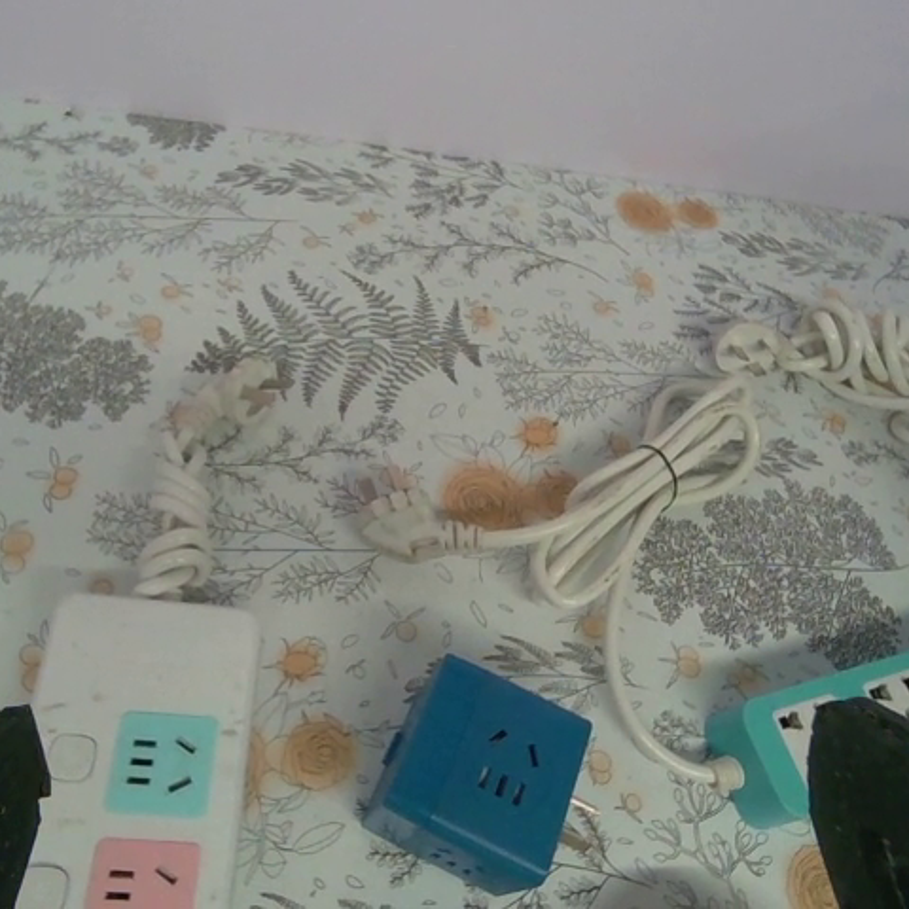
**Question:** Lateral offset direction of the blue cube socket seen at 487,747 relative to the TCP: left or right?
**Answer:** right

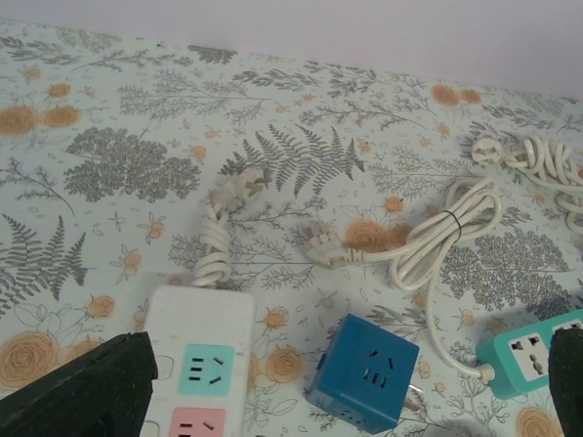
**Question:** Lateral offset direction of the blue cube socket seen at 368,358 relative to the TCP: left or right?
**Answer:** right

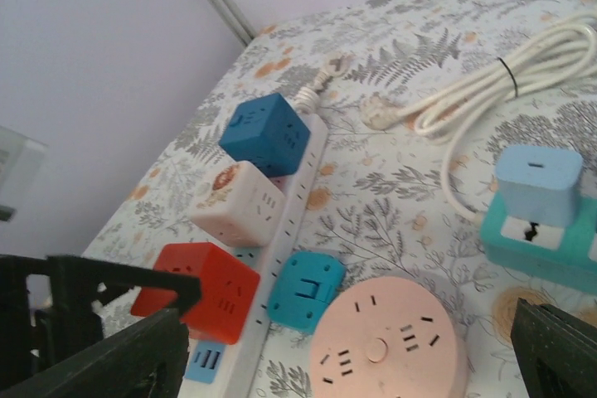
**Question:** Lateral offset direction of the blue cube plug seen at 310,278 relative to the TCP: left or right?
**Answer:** left

